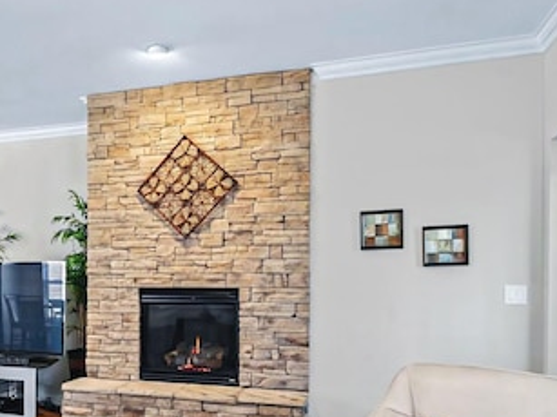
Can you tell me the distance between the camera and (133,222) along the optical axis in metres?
4.44

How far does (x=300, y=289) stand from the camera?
4.18 meters

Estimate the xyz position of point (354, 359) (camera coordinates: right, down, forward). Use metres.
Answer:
(0.48, 0.99, 4.07)

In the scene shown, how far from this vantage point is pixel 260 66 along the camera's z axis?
4214mm

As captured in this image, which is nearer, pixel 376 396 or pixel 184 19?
pixel 184 19

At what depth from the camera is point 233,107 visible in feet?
14.4

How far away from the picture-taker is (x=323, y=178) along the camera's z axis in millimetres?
4262

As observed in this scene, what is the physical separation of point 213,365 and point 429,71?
2.40m

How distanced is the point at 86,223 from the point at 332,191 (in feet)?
6.90

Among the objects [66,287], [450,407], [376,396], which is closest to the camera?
[450,407]

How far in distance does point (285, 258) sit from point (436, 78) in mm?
1456

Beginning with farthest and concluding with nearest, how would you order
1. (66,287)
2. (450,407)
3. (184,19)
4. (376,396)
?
(66,287) → (376,396) → (184,19) → (450,407)

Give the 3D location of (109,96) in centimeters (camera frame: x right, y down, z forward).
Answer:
(-128, -84, 458)

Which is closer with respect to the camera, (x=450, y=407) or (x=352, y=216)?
(x=450, y=407)

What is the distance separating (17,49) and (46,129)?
188cm

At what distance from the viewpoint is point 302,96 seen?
430 cm

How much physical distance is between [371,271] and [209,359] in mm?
1277

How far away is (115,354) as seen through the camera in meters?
4.34

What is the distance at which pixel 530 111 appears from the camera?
13.4 ft

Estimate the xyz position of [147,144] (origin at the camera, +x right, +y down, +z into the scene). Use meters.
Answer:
(-0.97, -0.47, 4.47)

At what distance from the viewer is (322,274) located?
13.7 ft

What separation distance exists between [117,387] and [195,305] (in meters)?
0.80

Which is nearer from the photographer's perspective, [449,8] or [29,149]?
[449,8]
